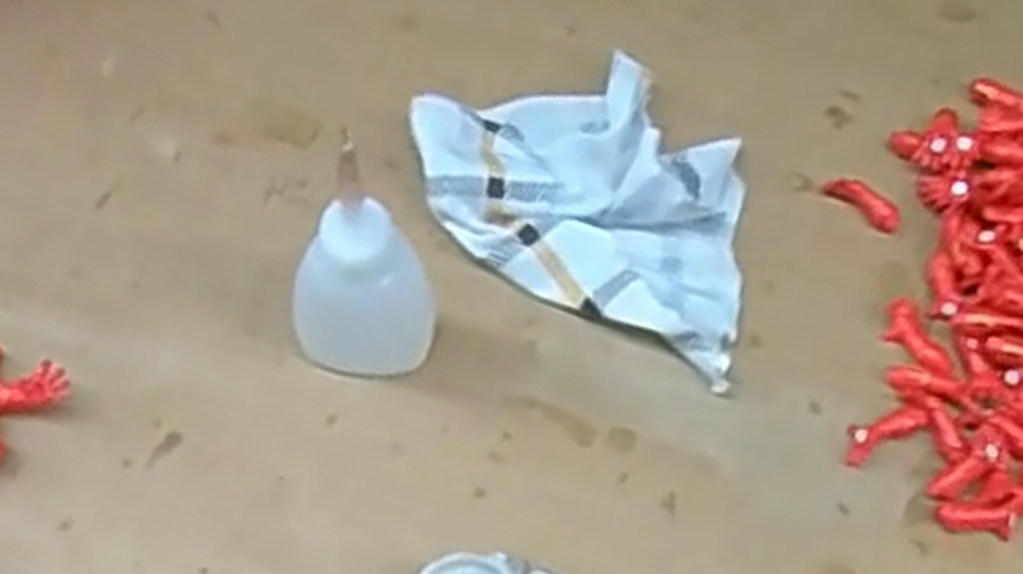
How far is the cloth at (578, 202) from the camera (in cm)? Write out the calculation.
Edge pixels: (410, 101), (741, 279)
Actual size ≈ 10.2 cm
Size in pixels = √((741 − 410)² + (279 − 101)²) = 376 px
Focal length ≈ 1310 px
Distance from the camera = focal length × actual size / size in pixels = 1310 × 10.2 / 376 = 35.5 cm
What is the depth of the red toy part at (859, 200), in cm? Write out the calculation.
Edge pixels: (826, 181), (898, 229)
Actual size ≈ 2.4 cm
Size in pixels = √((898 − 826)² + (229 − 181)²) = 87 px
Distance from the camera = focal length × actual size / size in pixels = 1310 × 2.4 / 87 = 36.1 cm
